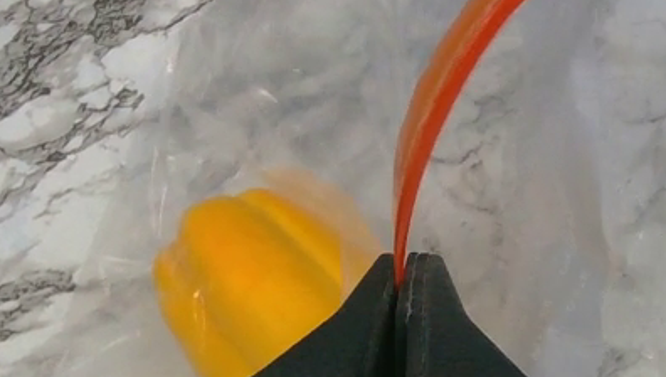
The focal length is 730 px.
- depth of the spot at pixel x=448, y=371 (cm): 9
- lens-to-spot at pixel x=616, y=229 distance (cm): 35
- distance from camera to the spot at pixel x=367, y=204 (cm): 35
